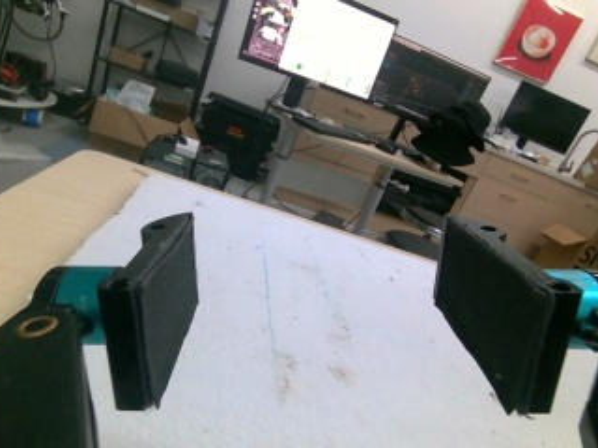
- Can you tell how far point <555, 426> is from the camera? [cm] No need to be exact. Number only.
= 29
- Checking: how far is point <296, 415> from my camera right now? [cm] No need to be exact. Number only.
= 21
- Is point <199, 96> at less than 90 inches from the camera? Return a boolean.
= False
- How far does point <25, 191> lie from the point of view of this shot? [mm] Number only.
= 350
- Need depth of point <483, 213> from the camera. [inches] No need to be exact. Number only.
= 120
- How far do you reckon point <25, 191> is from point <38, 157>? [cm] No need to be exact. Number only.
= 194
